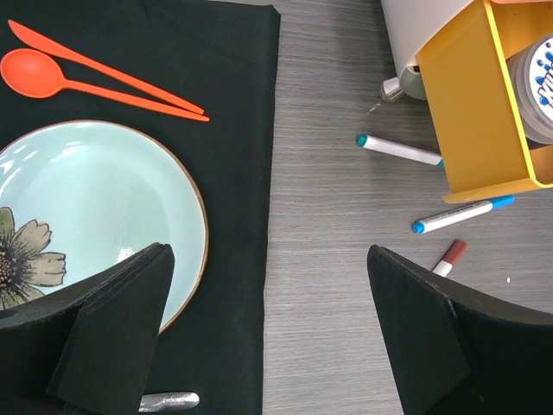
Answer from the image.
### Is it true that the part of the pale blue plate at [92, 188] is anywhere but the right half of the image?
Yes.

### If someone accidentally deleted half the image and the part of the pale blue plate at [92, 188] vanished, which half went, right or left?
Left.

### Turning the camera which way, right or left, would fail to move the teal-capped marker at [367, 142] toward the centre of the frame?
Left.

